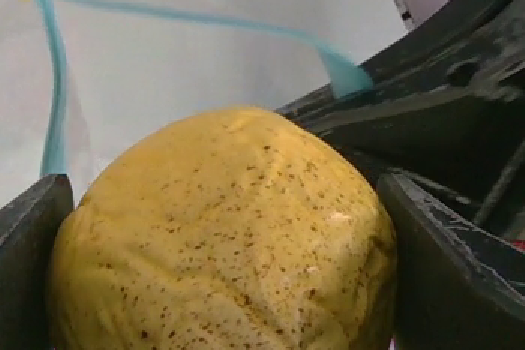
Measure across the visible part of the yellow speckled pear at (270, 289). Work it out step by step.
Physical size ≈ 6.2 cm
Endpoints: (48, 289), (393, 289)
Size in the image = 393 - 48 = 345 px
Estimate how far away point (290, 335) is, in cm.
9.8
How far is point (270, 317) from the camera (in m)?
0.098
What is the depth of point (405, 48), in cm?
20.4
